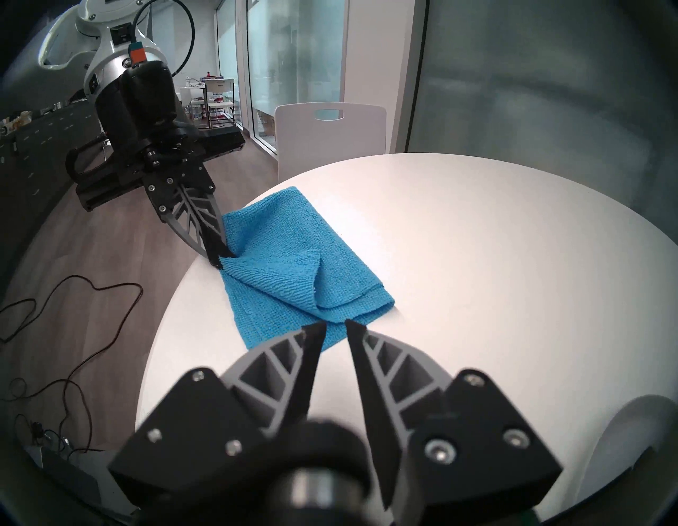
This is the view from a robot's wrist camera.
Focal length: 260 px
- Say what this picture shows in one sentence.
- A robot arm's gripper touches a blue cloth on a round white table, while another gripper reaches in from the bottom of the view.
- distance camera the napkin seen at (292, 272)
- 205 millimeters
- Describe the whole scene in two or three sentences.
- A round white table stands in a room with a wood-look floor and glass panels, and a blue cloth lies near its left edge. A robot arm with a black gripper reaches the cloth from the upper left, and a second gripper points in from the bottom. There is a white chair behind the table, part of another pale chair at the lower right, and black cables on the floor.
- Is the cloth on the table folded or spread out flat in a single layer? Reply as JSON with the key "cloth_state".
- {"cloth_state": "folded"}
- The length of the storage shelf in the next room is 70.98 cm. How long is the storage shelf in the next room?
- The storage shelf in the next room is 70.98 cm long.
